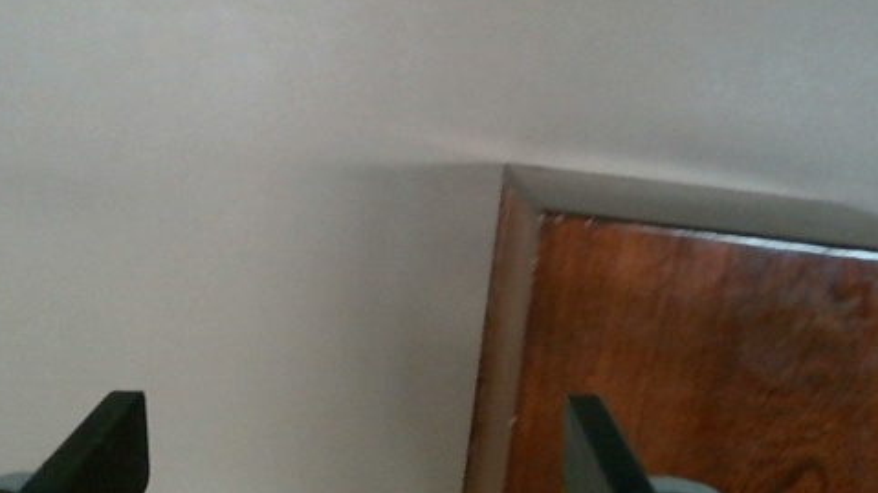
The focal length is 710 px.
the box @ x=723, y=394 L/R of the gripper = right
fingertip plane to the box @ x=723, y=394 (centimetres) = 19.6
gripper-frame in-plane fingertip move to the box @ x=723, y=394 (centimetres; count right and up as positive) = (17.7, -7.5)
